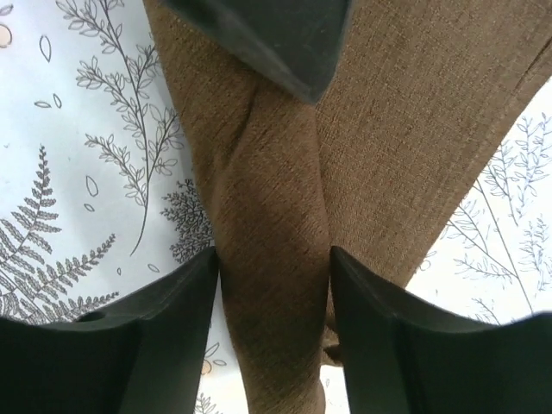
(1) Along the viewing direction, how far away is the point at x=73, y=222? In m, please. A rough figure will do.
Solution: About 0.14 m.
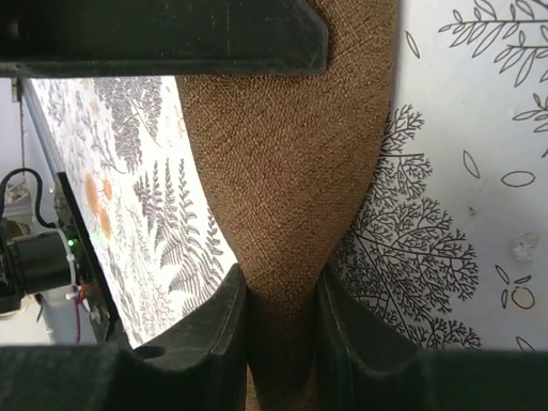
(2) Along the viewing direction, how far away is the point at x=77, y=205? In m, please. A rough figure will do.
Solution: About 0.48 m.
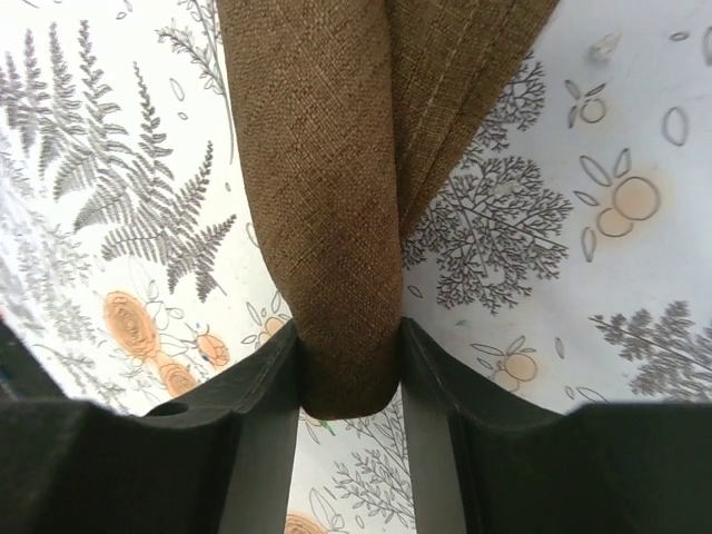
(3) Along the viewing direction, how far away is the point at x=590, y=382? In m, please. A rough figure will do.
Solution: About 0.13 m.
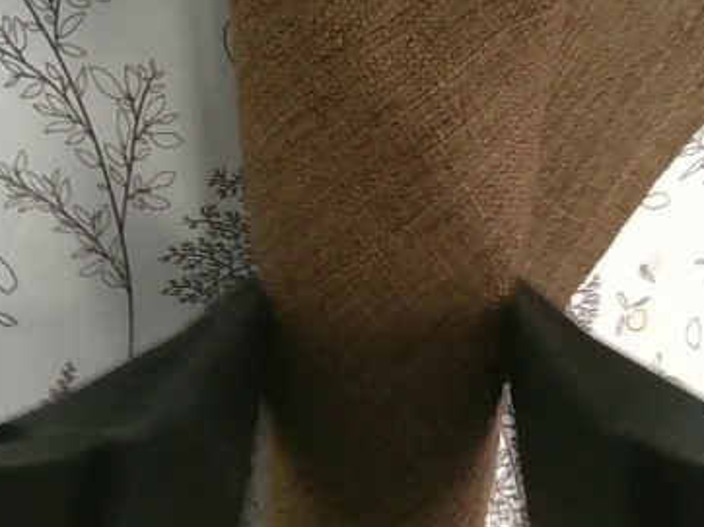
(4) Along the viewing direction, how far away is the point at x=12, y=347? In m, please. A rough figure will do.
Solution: About 0.15 m.
